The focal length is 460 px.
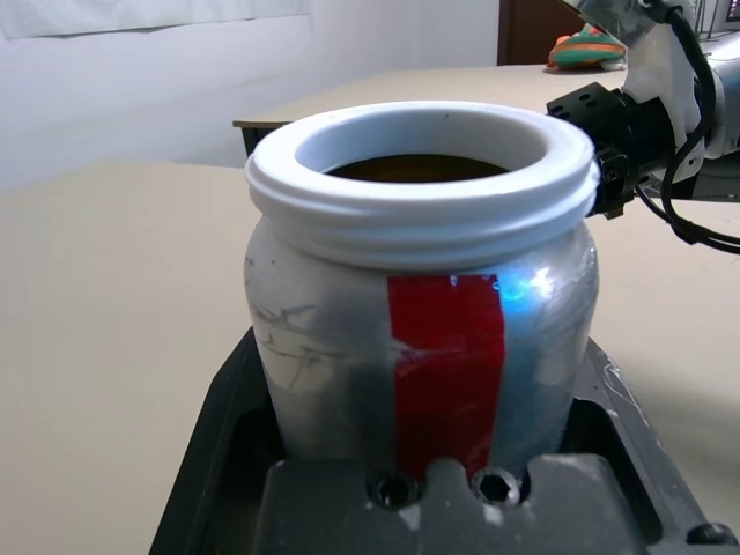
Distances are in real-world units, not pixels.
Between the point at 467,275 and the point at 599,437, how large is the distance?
1.57 inches

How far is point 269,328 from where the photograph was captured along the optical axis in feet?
0.22

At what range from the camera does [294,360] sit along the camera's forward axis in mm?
67

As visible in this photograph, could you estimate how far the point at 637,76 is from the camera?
226 millimetres

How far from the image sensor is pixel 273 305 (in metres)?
0.07

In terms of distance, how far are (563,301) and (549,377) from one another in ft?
0.04

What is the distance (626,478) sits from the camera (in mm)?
67

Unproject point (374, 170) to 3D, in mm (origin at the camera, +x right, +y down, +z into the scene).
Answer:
(1, -21, 88)

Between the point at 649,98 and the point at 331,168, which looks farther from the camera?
the point at 649,98

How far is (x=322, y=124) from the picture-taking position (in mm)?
84

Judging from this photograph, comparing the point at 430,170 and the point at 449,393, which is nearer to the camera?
the point at 449,393

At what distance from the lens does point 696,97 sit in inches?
8.34

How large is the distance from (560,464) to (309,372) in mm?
36

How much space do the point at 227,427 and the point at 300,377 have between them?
18mm

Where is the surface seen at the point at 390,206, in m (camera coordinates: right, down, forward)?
(0.002, -0.009, 0.054)

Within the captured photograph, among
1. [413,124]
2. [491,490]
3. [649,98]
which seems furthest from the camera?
[649,98]

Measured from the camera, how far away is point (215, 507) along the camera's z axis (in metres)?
0.07

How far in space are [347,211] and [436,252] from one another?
12 millimetres

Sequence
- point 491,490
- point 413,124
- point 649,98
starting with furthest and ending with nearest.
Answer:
point 649,98
point 413,124
point 491,490

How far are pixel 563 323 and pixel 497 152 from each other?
0.116 feet

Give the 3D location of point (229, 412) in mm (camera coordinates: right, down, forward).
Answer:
(-24, 23, 78)

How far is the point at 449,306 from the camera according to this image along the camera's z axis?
0.191ft
